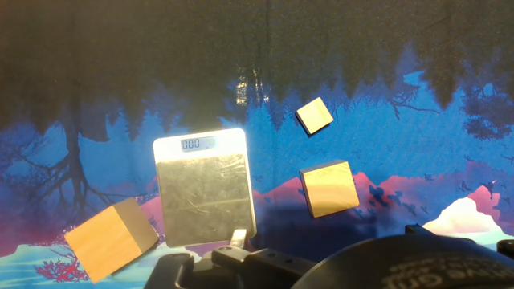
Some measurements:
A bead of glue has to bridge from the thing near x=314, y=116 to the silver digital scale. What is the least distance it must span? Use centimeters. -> 6
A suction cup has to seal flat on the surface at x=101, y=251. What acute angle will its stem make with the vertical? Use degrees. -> 1
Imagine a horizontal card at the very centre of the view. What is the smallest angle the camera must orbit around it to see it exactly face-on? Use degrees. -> 1
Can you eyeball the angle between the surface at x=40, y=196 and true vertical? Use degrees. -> 90
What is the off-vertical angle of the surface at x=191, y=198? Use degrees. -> 89
